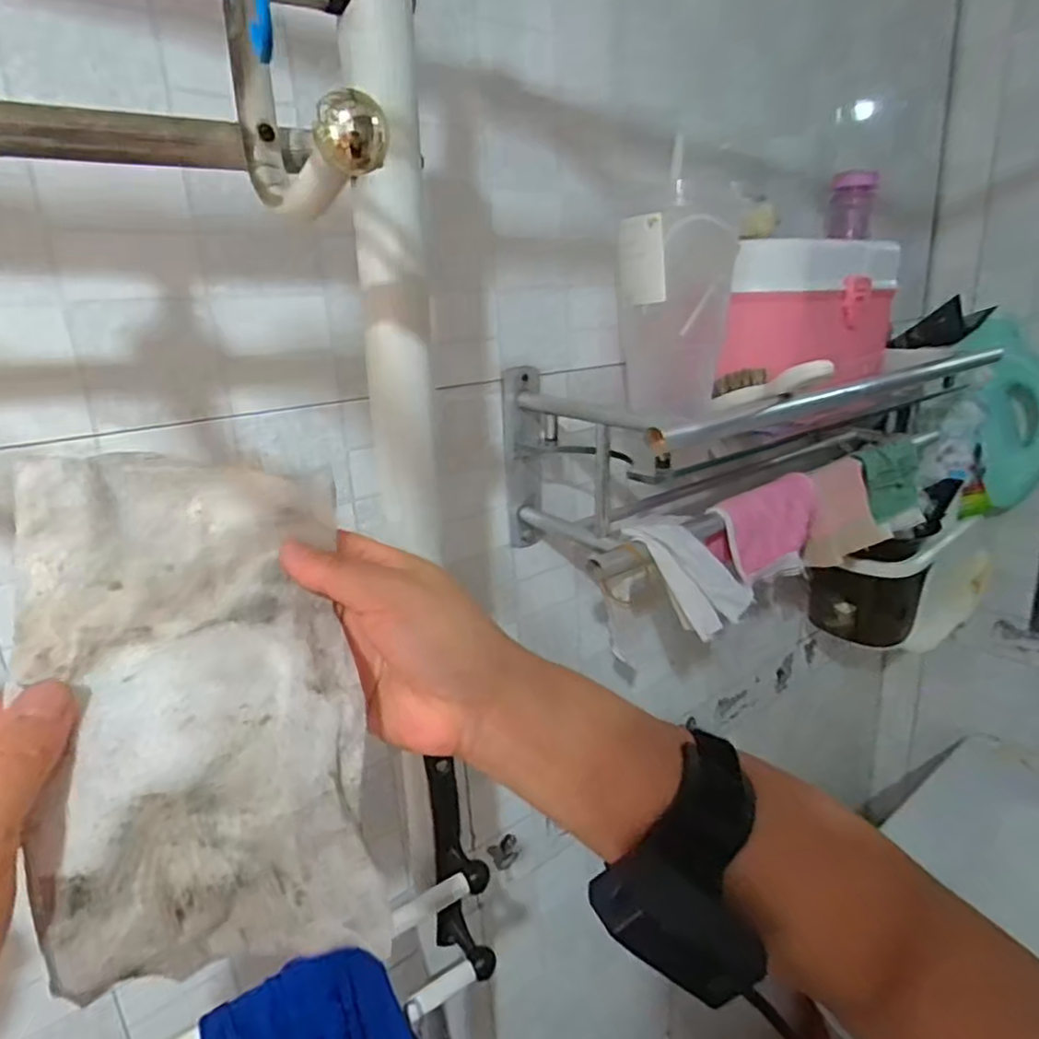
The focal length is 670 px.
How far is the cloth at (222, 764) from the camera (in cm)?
25.5
